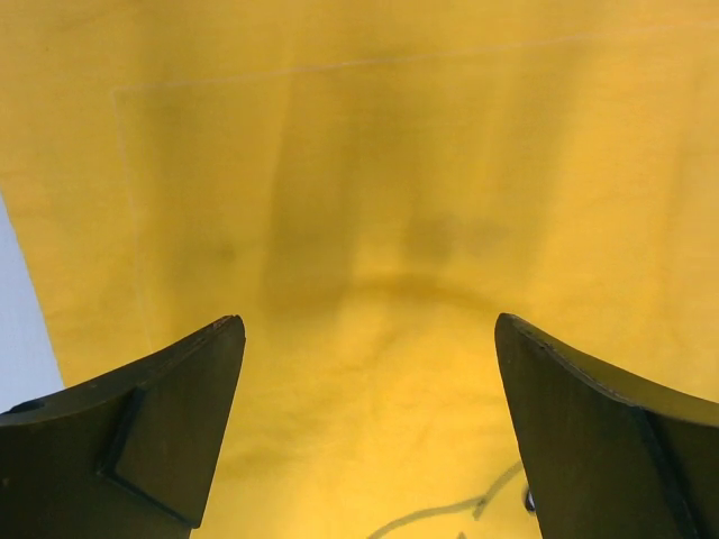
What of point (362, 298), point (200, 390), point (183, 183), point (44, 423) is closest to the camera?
point (44, 423)

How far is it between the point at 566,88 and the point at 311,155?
0.097 m

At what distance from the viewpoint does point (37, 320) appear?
0.179 metres

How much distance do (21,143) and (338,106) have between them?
0.366 feet

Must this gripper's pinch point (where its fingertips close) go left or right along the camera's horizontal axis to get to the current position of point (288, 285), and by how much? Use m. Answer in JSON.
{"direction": "left", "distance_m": 0.032}

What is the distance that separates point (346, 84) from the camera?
0.502 ft

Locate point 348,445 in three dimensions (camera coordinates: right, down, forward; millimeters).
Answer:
(-8, 82, 205)

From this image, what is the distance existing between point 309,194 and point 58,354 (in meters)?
0.124

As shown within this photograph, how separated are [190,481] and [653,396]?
0.339 feet

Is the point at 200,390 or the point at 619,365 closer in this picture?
the point at 200,390

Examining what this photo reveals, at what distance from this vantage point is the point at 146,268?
6.70 inches

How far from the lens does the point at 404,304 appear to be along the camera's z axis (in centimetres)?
18.7

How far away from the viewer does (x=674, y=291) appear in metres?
0.189

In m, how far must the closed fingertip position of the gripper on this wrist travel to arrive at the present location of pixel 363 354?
0.048

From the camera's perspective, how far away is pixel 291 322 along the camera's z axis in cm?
18.3

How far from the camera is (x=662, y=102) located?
6.44 inches

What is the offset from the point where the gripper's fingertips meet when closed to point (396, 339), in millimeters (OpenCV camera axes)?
(12, 11, 40)

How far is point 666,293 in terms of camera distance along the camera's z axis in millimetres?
190

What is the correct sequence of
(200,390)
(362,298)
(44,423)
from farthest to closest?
(362,298) → (200,390) → (44,423)

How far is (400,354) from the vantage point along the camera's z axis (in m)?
0.190

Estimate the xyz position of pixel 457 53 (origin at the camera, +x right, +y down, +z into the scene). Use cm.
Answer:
(3.2, -7.6, 15.2)

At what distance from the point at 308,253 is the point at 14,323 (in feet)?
0.413

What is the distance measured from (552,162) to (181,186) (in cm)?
14.0

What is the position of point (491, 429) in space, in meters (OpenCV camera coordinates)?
(0.061, 0.077, 0.212)

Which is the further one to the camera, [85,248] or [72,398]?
[85,248]

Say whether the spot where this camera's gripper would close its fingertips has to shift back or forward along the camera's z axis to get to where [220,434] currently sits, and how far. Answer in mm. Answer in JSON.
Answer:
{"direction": "back", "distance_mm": 22}

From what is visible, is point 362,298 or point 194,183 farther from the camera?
point 362,298
